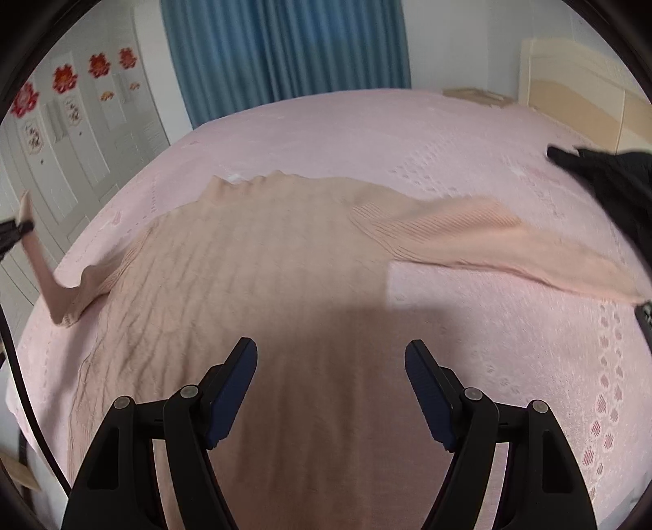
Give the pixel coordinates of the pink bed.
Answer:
[469, 135]

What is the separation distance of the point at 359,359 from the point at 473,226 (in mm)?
193

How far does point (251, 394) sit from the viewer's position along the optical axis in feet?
0.526

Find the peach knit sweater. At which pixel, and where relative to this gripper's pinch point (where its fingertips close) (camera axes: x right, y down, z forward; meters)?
(261, 261), offset (-0.074, -0.055, 0.123)

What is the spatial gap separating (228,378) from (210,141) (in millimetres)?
996

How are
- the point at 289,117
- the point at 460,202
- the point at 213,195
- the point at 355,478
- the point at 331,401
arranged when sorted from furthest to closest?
the point at 289,117
the point at 213,195
the point at 460,202
the point at 331,401
the point at 355,478

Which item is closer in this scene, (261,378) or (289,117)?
(261,378)

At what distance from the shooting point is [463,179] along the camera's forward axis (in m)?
0.335

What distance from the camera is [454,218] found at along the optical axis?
24.7cm

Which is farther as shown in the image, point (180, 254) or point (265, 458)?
point (180, 254)

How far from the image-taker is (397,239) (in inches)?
9.95

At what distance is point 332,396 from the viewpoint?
0.514ft

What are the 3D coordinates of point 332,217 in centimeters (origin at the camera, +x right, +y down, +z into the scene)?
(0.1, -7.3, 29.2)

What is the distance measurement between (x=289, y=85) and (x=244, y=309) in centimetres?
211.1

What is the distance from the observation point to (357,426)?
142mm

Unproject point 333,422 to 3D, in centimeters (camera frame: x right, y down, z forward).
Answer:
(0.1, 9.2, 14.4)

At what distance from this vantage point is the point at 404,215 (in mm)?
277

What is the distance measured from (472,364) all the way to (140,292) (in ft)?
1.168

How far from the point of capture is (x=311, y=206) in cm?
31.3
